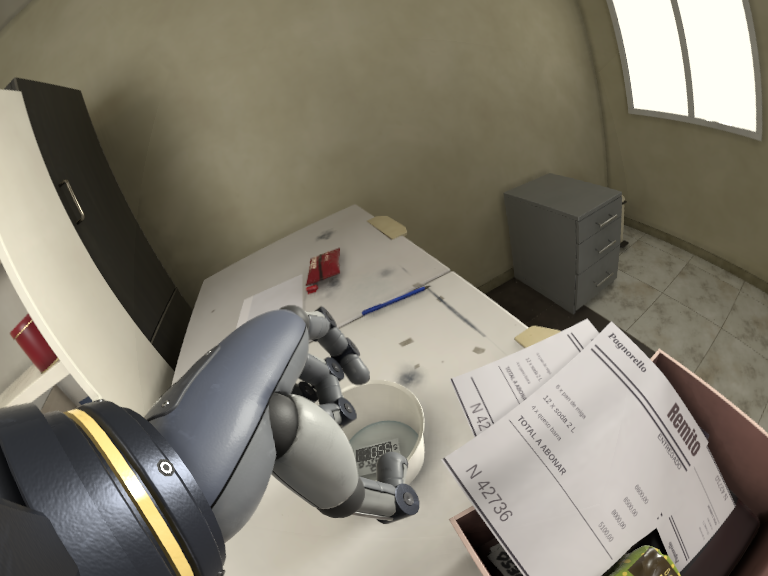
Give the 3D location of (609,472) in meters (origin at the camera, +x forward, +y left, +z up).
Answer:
(0.141, -0.142, -0.116)

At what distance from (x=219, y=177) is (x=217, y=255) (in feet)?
1.156

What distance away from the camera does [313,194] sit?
4.448 ft

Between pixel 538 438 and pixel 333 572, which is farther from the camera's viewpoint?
pixel 333 572

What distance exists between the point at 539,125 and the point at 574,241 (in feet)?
2.660

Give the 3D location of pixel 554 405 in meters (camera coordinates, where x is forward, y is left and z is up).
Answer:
(0.177, -0.111, -0.076)

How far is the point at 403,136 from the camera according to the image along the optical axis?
137.9 centimetres

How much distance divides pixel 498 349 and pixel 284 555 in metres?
0.388

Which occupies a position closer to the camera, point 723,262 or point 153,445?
point 153,445

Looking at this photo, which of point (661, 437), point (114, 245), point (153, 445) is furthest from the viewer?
point (114, 245)

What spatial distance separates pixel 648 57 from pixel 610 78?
1.244ft

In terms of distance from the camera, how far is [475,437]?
0.177m

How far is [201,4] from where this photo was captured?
2.593 ft

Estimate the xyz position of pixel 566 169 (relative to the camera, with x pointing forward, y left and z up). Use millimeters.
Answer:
(1812, -1236, 802)

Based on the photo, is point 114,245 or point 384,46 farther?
point 384,46

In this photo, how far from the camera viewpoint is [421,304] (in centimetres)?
56.9

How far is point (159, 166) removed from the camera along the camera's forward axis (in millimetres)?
1044

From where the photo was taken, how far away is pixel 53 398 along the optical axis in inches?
22.37

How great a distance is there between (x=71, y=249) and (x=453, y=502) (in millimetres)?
897

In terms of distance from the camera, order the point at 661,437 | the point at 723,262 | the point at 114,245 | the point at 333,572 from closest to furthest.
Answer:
the point at 661,437 → the point at 333,572 → the point at 114,245 → the point at 723,262

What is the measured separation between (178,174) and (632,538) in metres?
1.556

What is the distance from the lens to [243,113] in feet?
3.586

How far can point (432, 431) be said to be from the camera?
0.356 m
